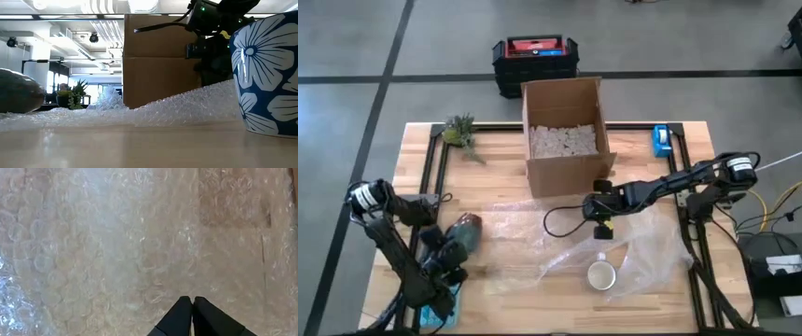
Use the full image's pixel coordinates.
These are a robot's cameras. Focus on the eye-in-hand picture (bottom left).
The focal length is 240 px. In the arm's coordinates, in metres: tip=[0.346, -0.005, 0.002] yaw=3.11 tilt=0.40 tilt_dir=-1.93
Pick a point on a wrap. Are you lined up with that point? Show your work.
Wrap: at (125, 240)
Going straight down, the gripper lands at: (194, 307)
Offset right in the picture ≈ -0.033 m
Offset up in the picture ≈ 0.033 m
Picture right, in the arm's axes = (cos(yaw), sin(yaw)) = (cos(3.11), sin(3.11)) = (-1.000, 0.032)
Picture up, in the arm's axes = (-sin(yaw), cos(yaw)) = (-0.032, -1.000)
Move = offset right × picture right + offset up × picture up = -0.033 × (-1.000, 0.032) + 0.033 × (-0.032, -1.000) = (0.032, -0.034) m
Goal = tip + move = (0.346, -0.005) + (0.032, -0.034) = (0.378, -0.039) m
Length of the move = √(0.032² + (-0.034)²) = 0.047 m
Lined up (within 0.02 m)? 0.047 ≥ 0.02, so no
